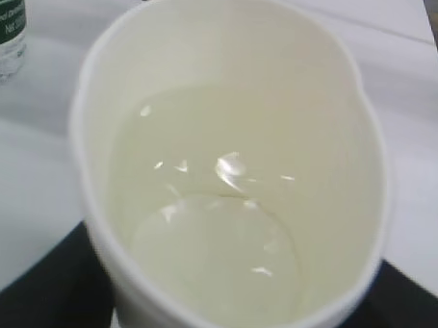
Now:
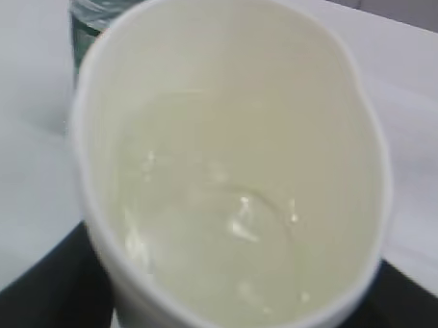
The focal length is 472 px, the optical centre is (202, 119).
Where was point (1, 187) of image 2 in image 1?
out of view
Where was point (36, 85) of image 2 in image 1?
out of view
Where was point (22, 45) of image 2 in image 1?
out of view
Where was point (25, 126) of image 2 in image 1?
out of view
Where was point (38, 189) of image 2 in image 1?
out of view
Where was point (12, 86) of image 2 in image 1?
out of view
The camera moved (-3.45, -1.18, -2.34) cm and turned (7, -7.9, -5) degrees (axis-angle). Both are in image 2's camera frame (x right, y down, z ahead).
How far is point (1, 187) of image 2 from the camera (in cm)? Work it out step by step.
Match in image 1: out of view, so can't triangulate
Depth ≈ 25.8 cm
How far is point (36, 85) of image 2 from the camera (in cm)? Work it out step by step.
Match in image 1: out of view, so can't triangulate
Depth ≈ 33.1 cm
